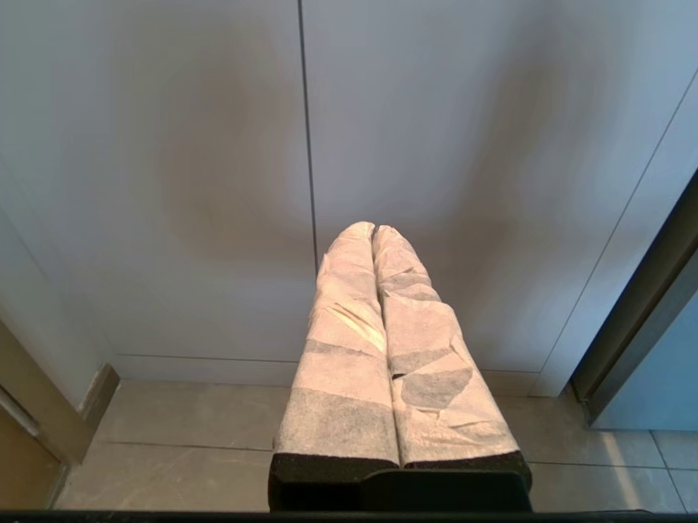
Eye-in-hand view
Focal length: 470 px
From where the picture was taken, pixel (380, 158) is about 0.662 m away.
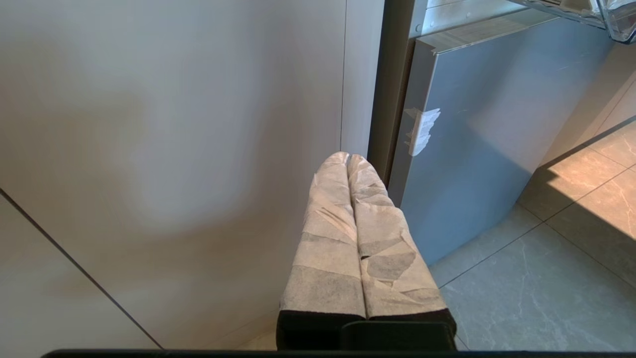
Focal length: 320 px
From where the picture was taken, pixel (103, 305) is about 0.525 m away.
